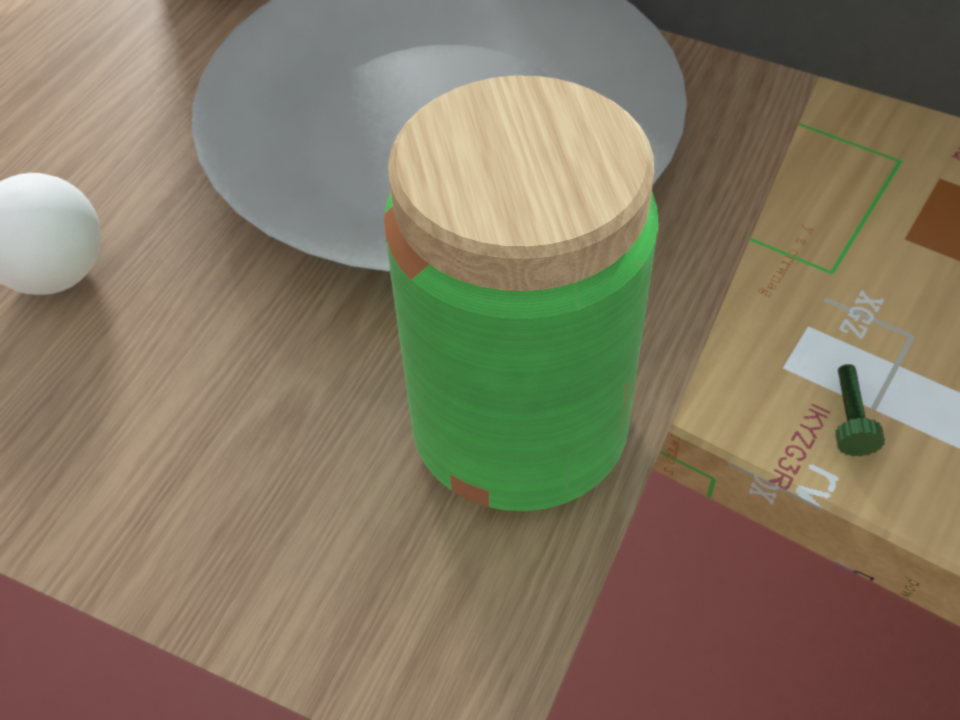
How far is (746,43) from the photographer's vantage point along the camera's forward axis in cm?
46.7

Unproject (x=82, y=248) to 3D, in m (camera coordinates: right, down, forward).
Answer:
(-0.139, -0.039, 0.378)

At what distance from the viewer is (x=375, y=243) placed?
390mm

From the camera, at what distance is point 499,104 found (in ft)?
0.902

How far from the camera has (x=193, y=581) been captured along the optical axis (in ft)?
1.070

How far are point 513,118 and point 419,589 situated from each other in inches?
5.54

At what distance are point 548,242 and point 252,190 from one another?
7.44 inches

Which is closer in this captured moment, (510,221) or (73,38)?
(510,221)

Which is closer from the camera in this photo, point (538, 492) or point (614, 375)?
point (614, 375)

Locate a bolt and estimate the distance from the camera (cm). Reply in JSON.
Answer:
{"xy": [856, 427], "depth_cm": 33.7}

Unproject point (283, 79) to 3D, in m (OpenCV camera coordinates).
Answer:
(-0.082, -0.117, 0.453)

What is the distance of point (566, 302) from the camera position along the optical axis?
258mm

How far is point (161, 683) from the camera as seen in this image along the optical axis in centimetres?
92.9

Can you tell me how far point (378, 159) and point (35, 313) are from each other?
0.141 metres

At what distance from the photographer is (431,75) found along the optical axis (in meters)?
0.462

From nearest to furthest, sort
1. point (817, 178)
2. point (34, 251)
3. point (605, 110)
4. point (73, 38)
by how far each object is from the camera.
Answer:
point (605, 110), point (34, 251), point (817, 178), point (73, 38)

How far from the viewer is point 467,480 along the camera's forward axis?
32.4 centimetres

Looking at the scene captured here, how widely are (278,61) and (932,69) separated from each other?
0.266 meters
